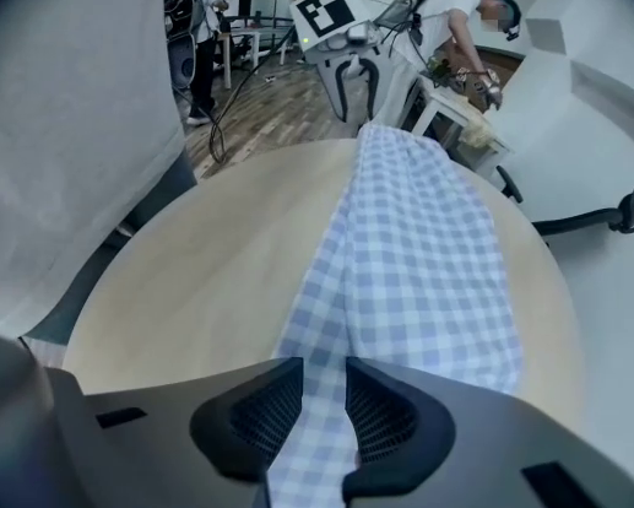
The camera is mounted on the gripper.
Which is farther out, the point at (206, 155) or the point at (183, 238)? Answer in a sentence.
Between the point at (206, 155) and the point at (183, 238), the greater distance from the camera belongs to the point at (206, 155).
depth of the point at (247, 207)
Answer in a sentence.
The distance between the lens and the point at (247, 207) is 16.3 cm.
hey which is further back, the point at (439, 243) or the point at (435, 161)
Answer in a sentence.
As for the point at (439, 243) and the point at (435, 161), the farther away is the point at (435, 161).
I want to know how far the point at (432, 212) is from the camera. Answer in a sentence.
The distance between the camera and the point at (432, 212) comes out to 19.9 cm.
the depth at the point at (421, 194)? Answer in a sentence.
The distance between the lens and the point at (421, 194) is 21.2 cm.
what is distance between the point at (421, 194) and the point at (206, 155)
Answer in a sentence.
The distance of the point at (421, 194) from the point at (206, 155) is about 156.6 cm.
